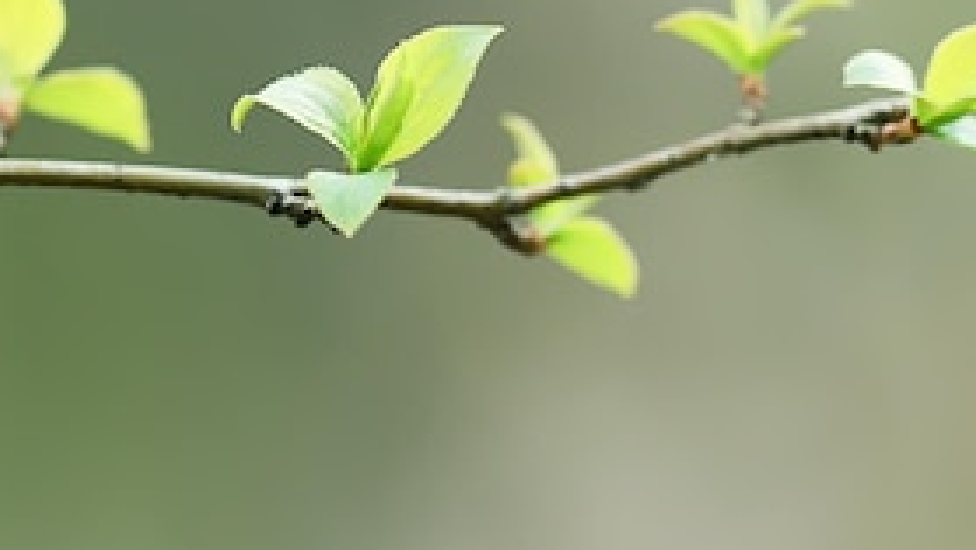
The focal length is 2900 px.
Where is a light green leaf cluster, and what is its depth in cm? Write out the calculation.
Pixel: (379, 117)
Endpoints: (309, 176), (498, 29)
Size in pixels = sqrt((498 - 309)^2 + (176 - 29)^2) = 239 px
Real size: about 2.8 cm
Depth = focal length * real size / size in pixels = 2900 * 2.8 / 239 = 34.0 cm
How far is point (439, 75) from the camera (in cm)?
33.9
